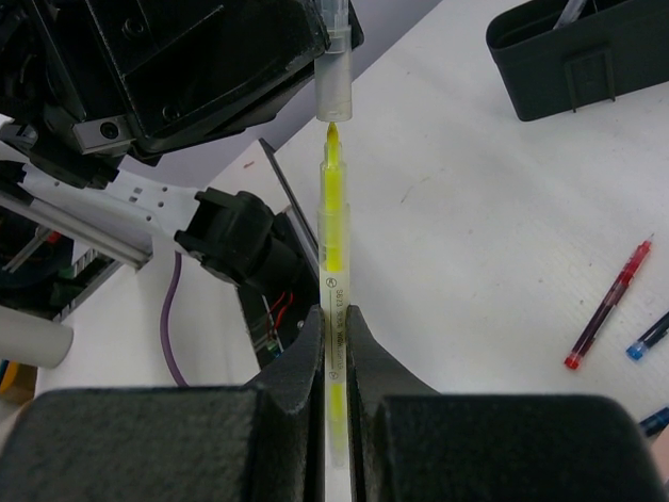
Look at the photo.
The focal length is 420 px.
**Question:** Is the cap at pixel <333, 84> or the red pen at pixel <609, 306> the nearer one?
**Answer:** Closer: the cap

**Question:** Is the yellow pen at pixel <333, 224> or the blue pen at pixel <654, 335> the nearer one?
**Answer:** Closer: the yellow pen

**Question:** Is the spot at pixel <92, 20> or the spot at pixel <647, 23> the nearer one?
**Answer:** Closer: the spot at pixel <92, 20>

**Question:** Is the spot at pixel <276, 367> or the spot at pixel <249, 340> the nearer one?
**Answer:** Closer: the spot at pixel <276, 367>

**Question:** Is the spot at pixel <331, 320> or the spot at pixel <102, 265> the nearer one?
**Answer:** Closer: the spot at pixel <331, 320>

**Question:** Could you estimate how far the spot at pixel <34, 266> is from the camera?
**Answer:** 135.5 centimeters.

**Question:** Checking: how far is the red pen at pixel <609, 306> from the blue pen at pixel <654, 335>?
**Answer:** Just about 3.3 centimeters.

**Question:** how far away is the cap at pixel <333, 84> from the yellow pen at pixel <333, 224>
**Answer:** About 3.8 centimeters, straight-line.

